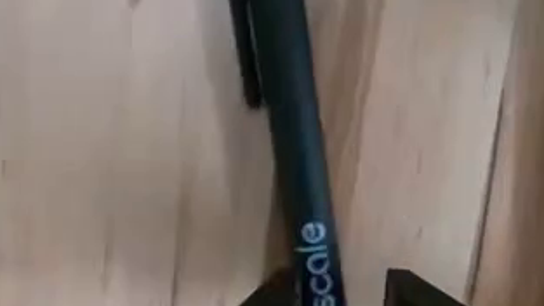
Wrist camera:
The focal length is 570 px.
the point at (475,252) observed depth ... 114 millimetres.
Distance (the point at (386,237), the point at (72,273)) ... 63 millimetres.
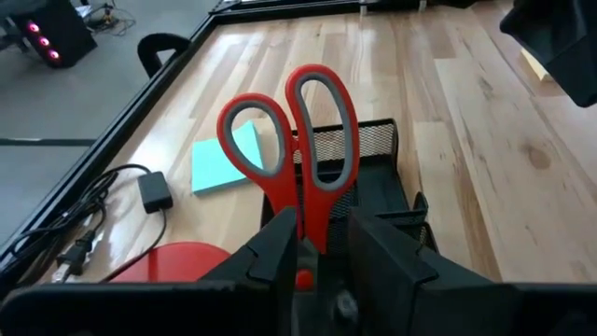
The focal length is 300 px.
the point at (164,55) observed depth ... 554 millimetres.
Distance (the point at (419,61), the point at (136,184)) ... 414 millimetres.
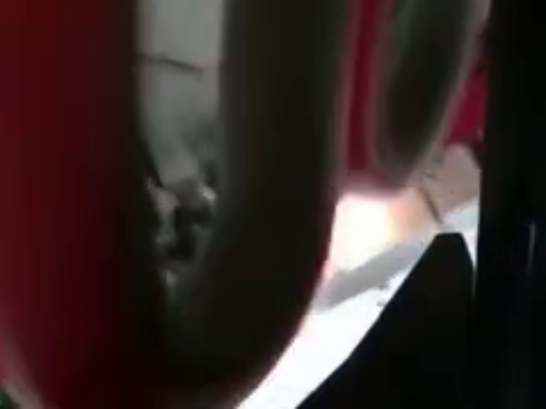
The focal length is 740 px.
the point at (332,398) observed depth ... 64 millimetres.
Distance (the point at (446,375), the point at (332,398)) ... 11 millimetres.
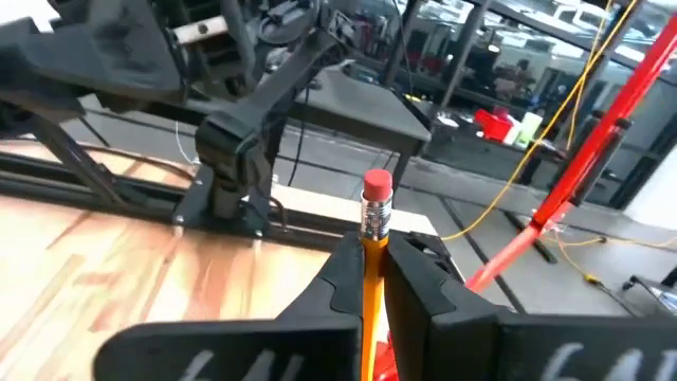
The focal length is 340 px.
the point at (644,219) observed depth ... 4346 millimetres.
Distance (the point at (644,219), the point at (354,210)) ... 5322 millimetres.
